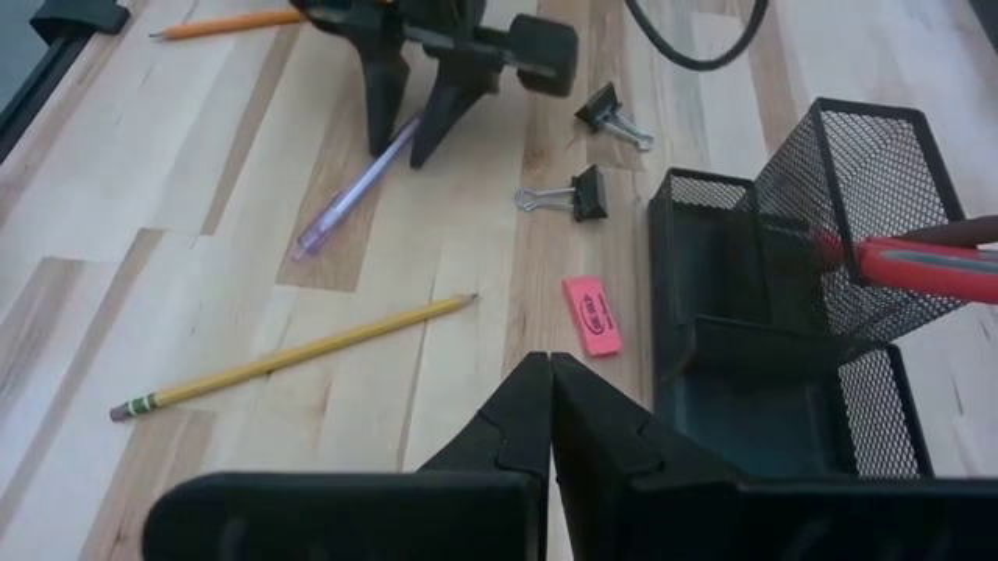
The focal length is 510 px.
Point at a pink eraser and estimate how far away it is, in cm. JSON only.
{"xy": [583, 287], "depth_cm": 29.7}
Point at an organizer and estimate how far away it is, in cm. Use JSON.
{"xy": [782, 381], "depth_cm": 27.9}
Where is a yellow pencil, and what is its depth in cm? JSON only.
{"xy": [289, 357], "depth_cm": 26.6}
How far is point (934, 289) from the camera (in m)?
0.182
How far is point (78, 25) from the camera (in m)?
0.365
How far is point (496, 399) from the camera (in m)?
0.081
